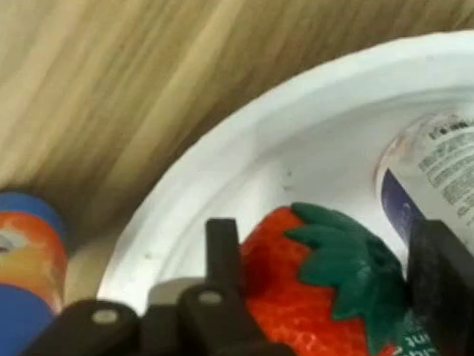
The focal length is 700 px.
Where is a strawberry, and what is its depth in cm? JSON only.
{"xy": [326, 302], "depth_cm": 15.8}
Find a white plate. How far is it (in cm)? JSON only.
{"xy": [293, 150], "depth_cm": 21.3}
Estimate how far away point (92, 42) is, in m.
0.200
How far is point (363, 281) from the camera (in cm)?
16.0
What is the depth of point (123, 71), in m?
0.205
